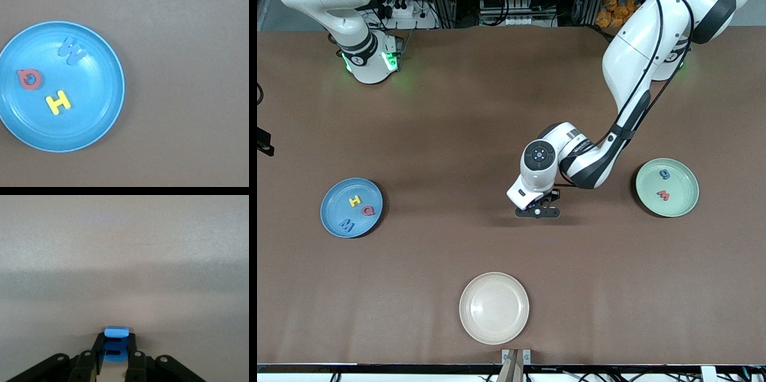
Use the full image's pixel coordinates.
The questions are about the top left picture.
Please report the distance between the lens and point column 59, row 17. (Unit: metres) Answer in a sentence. It's roughly 0.520 m from the lens.
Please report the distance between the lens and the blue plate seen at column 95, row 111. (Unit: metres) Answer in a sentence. It's roughly 0.540 m from the lens.
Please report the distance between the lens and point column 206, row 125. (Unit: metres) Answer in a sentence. It's roughly 0.571 m from the lens.
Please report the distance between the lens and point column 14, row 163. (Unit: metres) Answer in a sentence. It's roughly 0.549 m from the lens.
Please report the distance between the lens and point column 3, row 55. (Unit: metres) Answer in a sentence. It's roughly 0.501 m from the lens.
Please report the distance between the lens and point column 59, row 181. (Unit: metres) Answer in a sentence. It's roughly 0.561 m from the lens.
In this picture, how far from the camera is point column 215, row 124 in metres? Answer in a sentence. It's roughly 0.573 m from the lens.
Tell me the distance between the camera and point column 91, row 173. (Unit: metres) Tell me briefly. Maybe 0.565 m.
